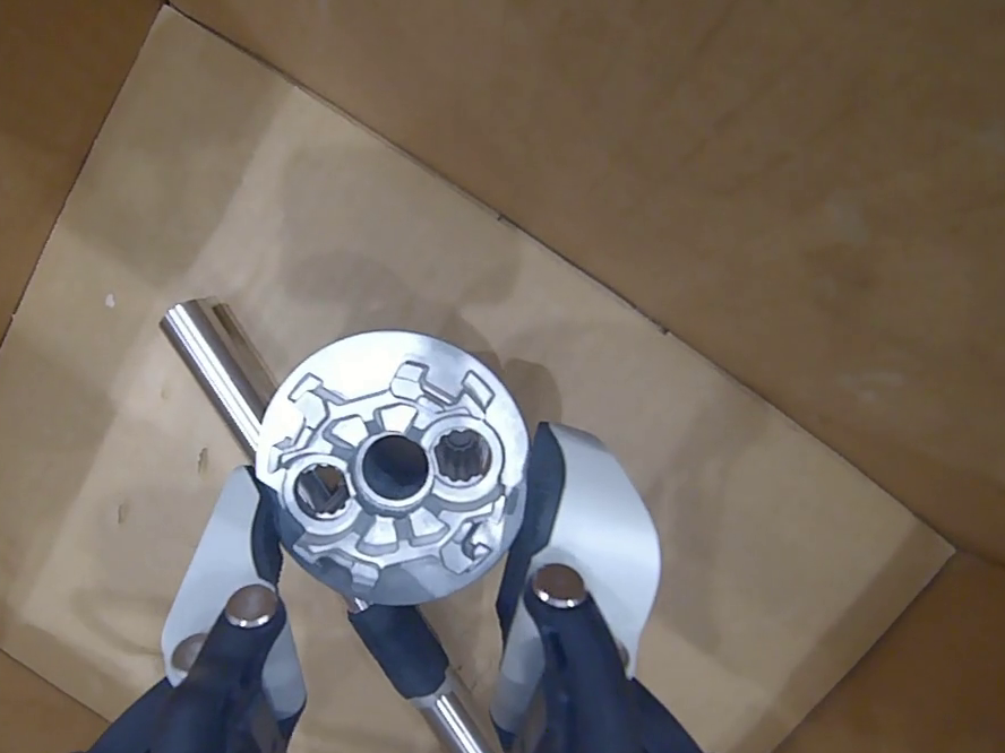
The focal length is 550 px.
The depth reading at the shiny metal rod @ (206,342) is 15.4cm.
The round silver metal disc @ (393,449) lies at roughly 10.9cm from the camera.
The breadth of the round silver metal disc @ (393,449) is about 5.3cm.
